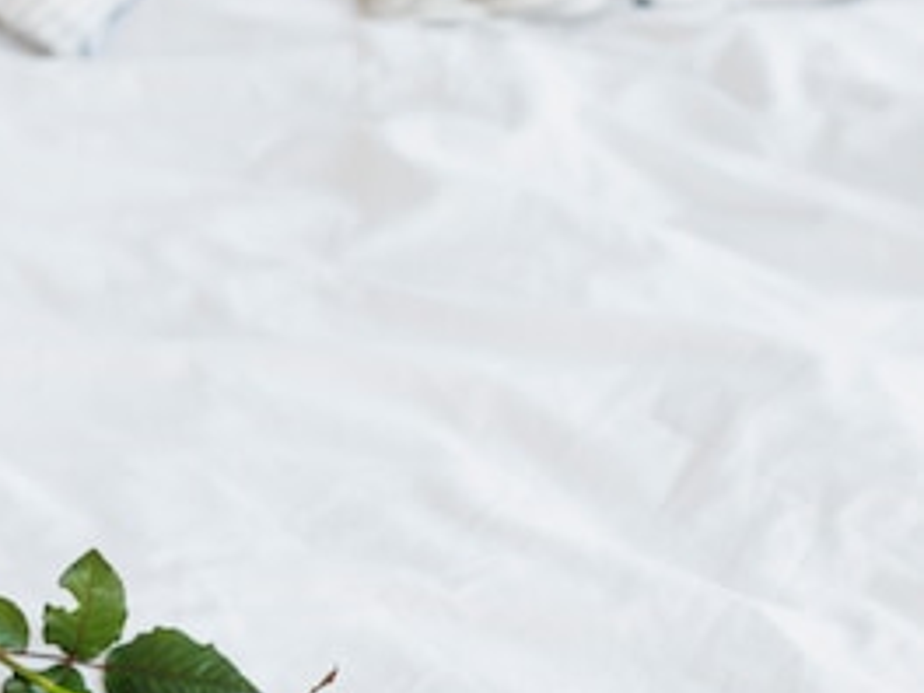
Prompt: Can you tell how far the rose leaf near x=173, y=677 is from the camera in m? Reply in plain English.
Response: 2.06 metres or so.

